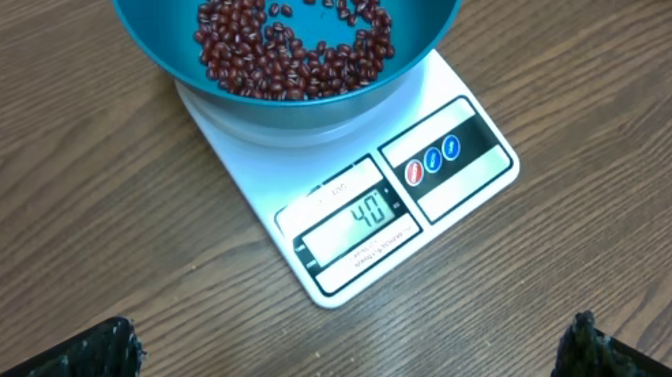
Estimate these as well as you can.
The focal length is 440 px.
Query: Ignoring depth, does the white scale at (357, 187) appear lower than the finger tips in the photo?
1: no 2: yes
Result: 1
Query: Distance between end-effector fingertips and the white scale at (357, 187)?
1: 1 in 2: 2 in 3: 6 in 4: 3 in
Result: 3
